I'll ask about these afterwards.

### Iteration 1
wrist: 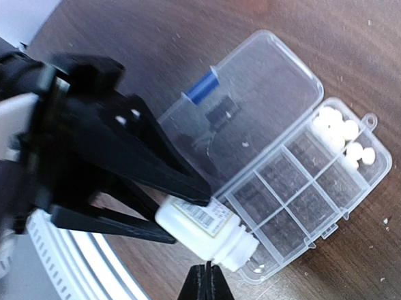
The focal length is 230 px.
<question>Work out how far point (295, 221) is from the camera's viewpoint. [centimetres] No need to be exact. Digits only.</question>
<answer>15</answer>
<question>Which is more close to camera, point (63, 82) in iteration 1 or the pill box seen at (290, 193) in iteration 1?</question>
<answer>point (63, 82) in iteration 1</answer>

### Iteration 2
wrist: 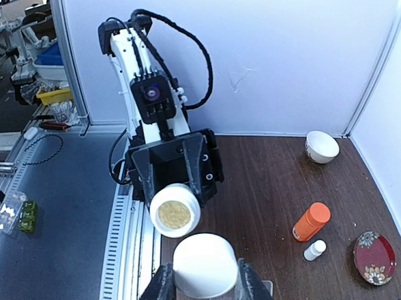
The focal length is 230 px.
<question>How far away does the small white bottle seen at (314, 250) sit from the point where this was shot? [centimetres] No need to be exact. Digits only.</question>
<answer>44</answer>
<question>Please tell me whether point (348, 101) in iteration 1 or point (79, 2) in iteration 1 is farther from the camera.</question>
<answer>point (79, 2) in iteration 1</answer>
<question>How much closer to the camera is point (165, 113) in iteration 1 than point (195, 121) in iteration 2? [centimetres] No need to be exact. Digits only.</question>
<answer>58</answer>

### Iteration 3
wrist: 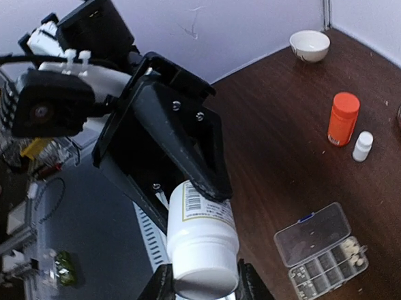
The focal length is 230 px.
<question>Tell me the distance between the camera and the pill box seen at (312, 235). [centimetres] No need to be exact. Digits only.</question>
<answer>35</answer>
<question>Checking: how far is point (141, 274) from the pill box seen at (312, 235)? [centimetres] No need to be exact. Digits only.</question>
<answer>33</answer>
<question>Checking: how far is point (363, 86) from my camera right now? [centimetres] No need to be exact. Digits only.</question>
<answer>48</answer>
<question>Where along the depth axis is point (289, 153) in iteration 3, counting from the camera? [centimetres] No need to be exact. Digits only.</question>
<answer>46</answer>
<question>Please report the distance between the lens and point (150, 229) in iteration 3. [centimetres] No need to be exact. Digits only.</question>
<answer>46</answer>
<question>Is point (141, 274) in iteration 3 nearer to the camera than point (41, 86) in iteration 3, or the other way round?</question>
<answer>point (41, 86) in iteration 3</answer>
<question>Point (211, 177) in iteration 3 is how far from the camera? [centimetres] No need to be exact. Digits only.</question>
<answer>11</answer>
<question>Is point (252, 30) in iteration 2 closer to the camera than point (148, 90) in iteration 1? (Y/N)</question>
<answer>N.</answer>
